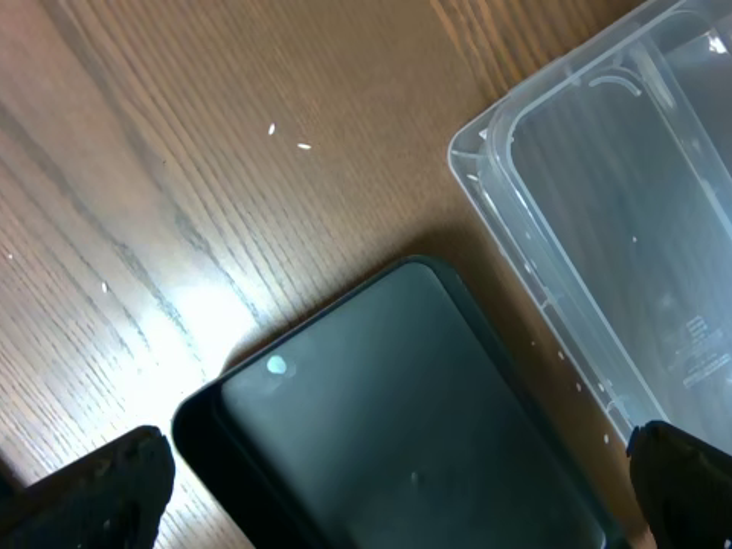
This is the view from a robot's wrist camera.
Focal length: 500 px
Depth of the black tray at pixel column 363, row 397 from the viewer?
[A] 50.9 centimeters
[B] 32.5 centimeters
B
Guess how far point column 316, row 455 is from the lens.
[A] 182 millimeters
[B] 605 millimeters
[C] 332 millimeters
C
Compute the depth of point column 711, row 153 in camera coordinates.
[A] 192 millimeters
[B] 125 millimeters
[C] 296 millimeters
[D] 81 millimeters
C
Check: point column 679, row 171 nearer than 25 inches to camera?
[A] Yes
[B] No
A
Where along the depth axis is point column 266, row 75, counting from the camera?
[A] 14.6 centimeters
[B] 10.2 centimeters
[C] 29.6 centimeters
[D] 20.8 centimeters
C
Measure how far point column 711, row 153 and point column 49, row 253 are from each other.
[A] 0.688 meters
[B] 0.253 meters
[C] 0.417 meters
C
